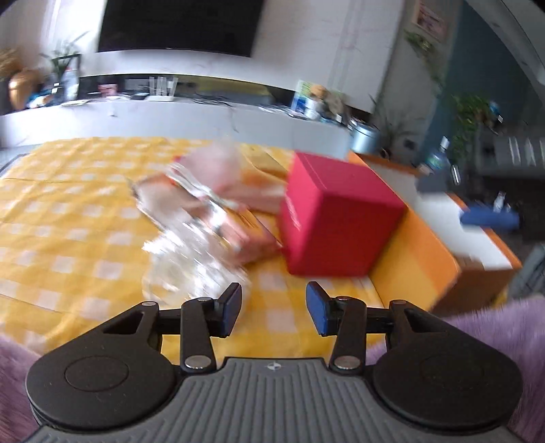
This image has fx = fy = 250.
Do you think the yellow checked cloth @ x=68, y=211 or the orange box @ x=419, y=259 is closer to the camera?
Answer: the orange box
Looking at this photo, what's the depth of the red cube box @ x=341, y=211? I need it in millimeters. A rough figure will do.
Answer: 255 mm
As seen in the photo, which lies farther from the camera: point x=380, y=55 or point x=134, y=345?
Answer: point x=380, y=55
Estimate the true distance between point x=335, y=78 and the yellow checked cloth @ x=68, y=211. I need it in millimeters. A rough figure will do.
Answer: 2087 mm
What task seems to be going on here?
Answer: sorting or clearing items on a table
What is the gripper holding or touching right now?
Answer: The gripper's black fingers are open and don't appear to be holding anything.
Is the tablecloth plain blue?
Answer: No, the tablecloth is yellow with a checked pattern.
